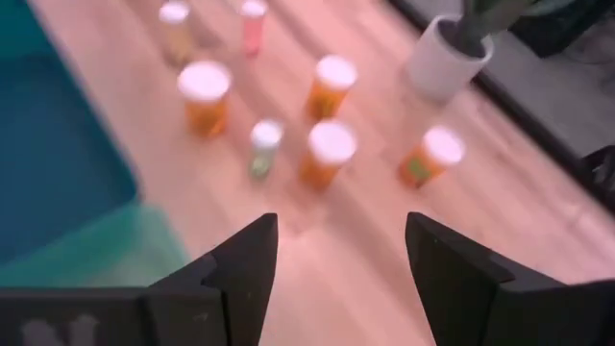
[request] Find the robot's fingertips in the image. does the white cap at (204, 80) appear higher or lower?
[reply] Higher.
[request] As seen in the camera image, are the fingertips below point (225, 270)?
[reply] No.
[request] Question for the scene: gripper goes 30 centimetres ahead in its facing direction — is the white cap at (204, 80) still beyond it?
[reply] No.
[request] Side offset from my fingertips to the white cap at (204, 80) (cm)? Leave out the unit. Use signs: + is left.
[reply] +10.8
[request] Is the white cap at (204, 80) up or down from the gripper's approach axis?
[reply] up
